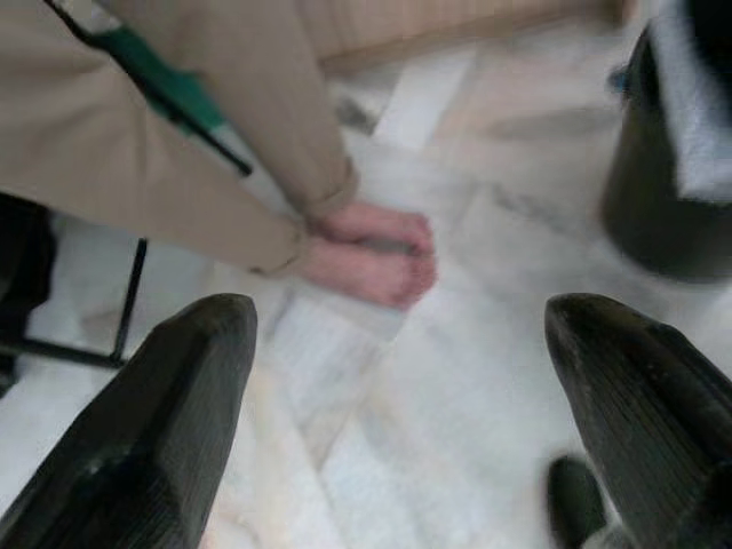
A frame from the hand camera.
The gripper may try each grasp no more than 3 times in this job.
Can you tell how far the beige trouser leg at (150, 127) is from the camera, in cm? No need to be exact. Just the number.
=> 41
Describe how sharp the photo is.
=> The photo is blurry, with the background out of focus.
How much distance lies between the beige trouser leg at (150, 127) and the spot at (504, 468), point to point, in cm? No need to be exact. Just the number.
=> 57
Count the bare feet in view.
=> Two bare feet
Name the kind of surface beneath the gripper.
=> A pale, marble-like floor
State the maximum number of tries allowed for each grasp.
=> Each grasp may be tried at most 3 times.
